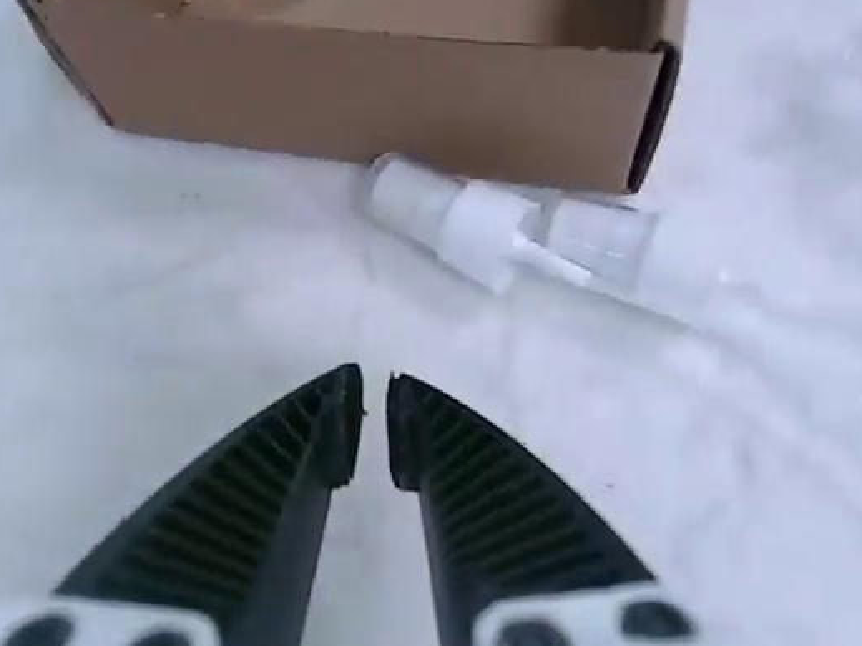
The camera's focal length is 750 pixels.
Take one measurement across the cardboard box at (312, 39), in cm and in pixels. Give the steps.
Actual span ≈ 15.6 cm
Edge pixels: (42, 39), (681, 39)
Span in pixels = 681 − 42 = 639 px
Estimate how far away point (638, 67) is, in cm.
15.7
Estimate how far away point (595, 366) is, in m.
0.18
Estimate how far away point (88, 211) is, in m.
0.22
